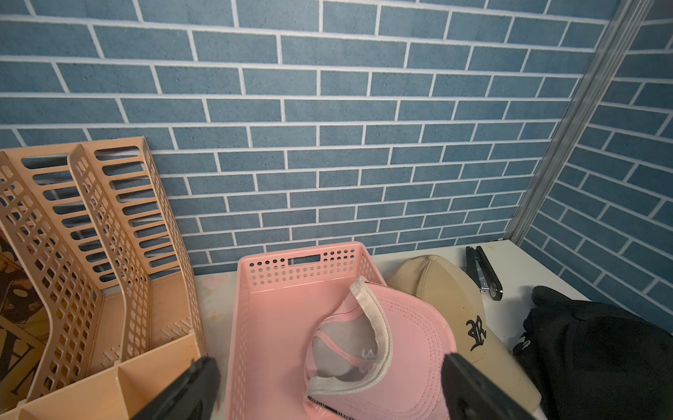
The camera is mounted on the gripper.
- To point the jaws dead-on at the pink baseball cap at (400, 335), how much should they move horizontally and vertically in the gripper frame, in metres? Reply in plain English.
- The alignment correction needed for the pink baseball cap at (400, 335) in the end effector's frame is 0.095 m to the right and 0.176 m down.
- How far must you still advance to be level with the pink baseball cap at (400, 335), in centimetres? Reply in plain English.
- The pink baseball cap at (400, 335) lies ahead of the gripper tips, along the gripper axis, by 15.6 cm.
